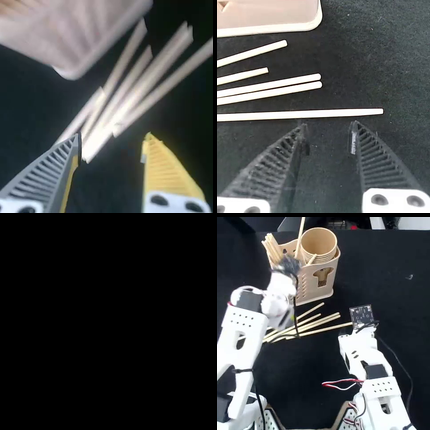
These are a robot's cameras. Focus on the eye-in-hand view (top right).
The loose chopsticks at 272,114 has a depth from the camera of 18.1 cm.
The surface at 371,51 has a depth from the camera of 20.6 cm.
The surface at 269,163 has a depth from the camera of 10.0 cm.
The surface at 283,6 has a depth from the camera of 18.8 cm.
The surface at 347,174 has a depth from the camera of 16.7 cm.
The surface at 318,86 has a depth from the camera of 19.1 cm.
